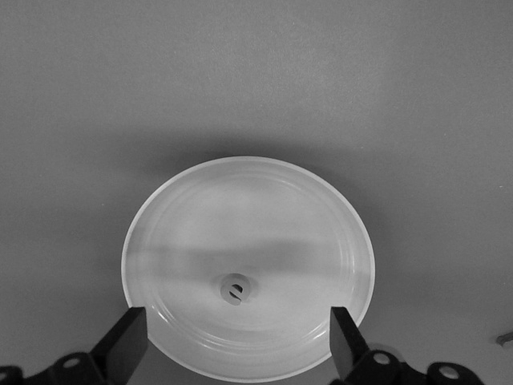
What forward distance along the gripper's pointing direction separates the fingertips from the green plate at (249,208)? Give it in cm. 8.9 cm
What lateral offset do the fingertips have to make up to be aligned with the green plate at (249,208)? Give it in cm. 0.3 cm right
